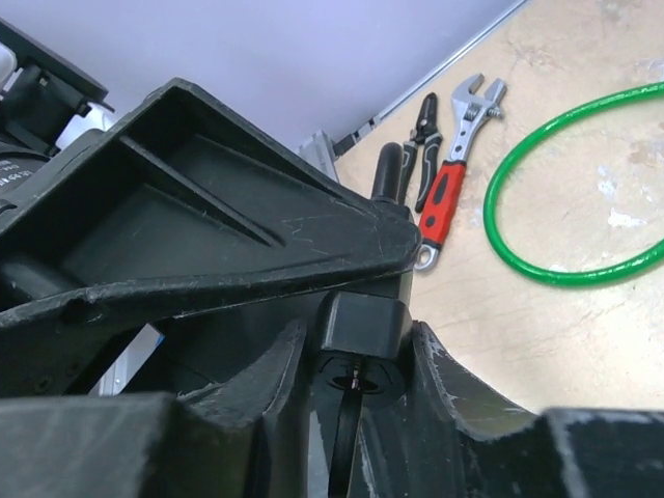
which is deeper point <359, 336> or point <599, 22> Answer: Point <599, 22> lies farther out.
which is deeper point <338, 80> or point <257, 220> Answer: Point <338, 80> lies farther out.
which is deeper point <335, 356> or point <145, 391> Answer: Point <145, 391> lies farther out.
Quick one: depth of point <451, 113>? Answer: 0.554 m.
I'd like to know the distance between point <335, 356> and point <451, 113>. Answer: Roughly 0.507 m in a straight line.
